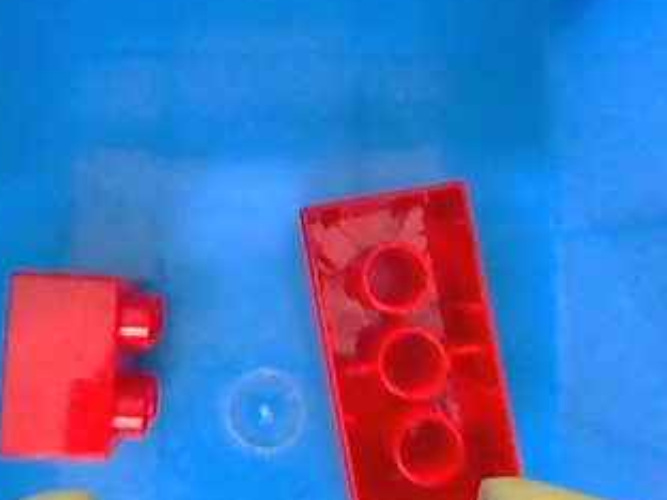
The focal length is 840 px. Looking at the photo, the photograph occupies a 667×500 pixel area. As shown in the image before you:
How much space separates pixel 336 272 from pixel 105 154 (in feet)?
0.18

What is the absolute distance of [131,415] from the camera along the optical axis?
0.477ft

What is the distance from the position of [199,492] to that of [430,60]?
0.10 meters

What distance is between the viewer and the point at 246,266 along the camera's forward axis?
176 millimetres

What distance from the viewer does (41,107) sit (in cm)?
17.2

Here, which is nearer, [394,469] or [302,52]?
[394,469]

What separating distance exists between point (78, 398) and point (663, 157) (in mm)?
104

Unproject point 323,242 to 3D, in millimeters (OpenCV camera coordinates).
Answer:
(-2, -2, 161)

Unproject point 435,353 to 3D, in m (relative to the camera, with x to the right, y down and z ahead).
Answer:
(0.018, 0.019, 0.155)

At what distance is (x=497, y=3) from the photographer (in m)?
0.18

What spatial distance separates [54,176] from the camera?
17.2 cm

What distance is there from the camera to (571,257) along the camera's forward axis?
0.17 metres

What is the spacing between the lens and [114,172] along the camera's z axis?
0.17 m

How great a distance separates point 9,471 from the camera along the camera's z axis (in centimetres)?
16.8

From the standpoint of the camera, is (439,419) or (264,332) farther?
(264,332)

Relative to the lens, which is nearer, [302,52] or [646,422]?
[646,422]

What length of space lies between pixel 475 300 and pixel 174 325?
0.203 feet

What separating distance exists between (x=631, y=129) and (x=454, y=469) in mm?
68

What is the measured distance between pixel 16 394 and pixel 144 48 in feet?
0.26

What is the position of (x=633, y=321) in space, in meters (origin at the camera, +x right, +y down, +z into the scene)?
(0.052, 0.012, 0.148)

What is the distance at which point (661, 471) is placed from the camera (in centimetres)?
13.9
